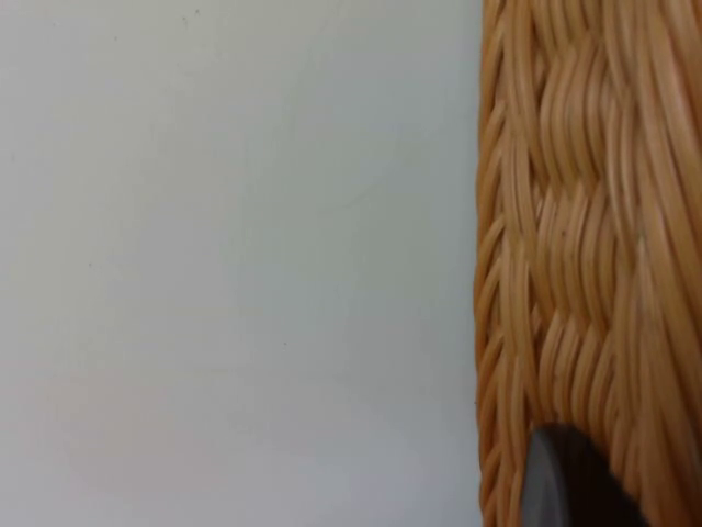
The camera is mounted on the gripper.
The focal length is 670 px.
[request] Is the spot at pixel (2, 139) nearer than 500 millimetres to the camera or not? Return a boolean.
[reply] True
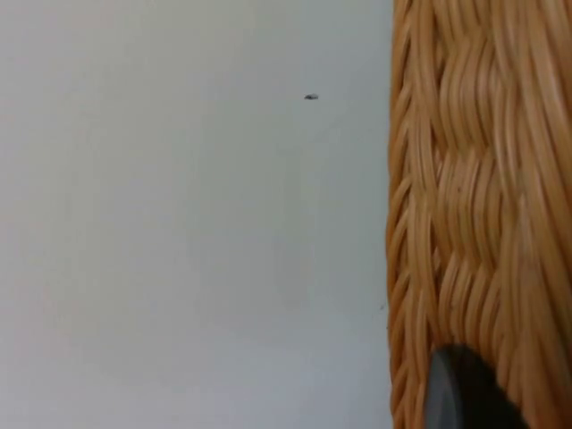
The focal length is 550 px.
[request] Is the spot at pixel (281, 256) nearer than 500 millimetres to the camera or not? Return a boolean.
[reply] True
